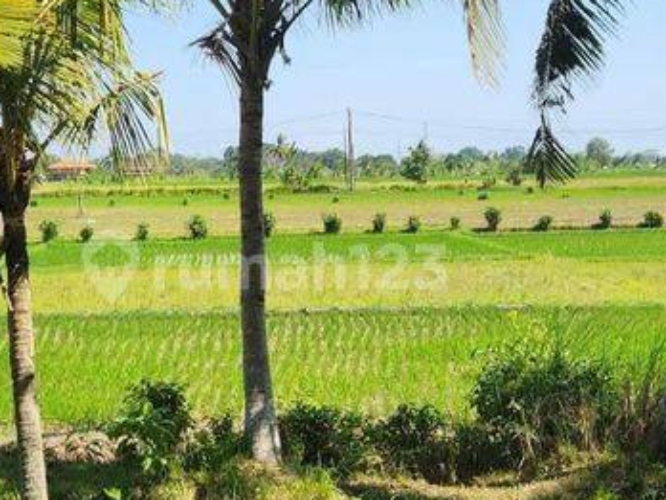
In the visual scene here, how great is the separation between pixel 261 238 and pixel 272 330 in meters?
7.24

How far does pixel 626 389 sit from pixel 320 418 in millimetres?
2282

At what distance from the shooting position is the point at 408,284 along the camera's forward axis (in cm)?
1858

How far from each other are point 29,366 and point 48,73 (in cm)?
167

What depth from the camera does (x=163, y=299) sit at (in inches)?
659

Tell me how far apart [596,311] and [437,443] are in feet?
26.1

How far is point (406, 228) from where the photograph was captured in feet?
108

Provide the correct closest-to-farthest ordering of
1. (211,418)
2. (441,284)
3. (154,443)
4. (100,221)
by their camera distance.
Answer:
(154,443)
(211,418)
(441,284)
(100,221)

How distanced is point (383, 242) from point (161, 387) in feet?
72.8

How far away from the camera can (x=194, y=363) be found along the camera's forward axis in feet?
35.4

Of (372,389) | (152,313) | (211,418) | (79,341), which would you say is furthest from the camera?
(152,313)

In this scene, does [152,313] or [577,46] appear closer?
[577,46]

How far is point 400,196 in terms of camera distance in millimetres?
52735

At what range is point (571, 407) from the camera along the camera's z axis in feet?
21.5

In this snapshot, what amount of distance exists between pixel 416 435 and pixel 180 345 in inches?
232

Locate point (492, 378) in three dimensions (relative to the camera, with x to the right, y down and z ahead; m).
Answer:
(1.19, 0.97, 6.72)

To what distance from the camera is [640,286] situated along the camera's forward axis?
1795 cm

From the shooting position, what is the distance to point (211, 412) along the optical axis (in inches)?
330

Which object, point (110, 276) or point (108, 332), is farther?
point (110, 276)

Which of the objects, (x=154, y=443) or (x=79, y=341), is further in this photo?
(x=79, y=341)

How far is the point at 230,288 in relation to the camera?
1879cm

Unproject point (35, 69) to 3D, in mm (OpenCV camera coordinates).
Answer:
(-1545, -934, 4473)

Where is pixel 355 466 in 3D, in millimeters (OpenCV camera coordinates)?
(153, 1558, 6328)
